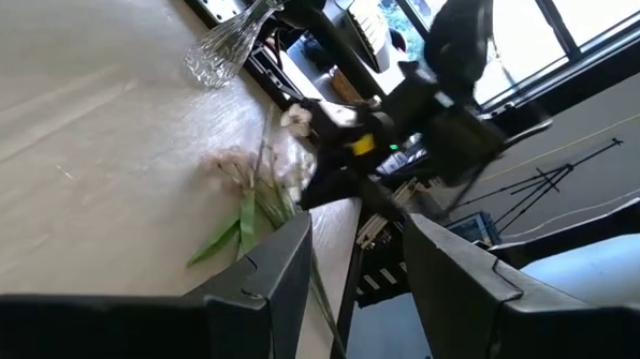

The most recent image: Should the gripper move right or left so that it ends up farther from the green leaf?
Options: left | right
right
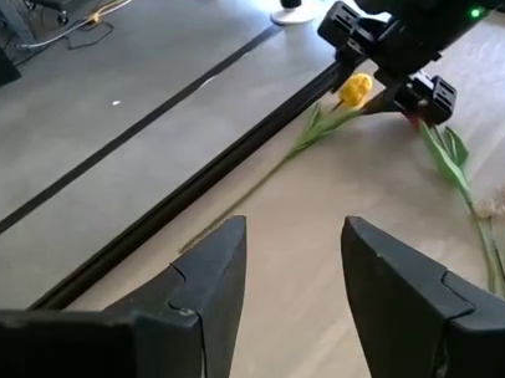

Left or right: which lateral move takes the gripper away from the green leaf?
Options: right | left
left
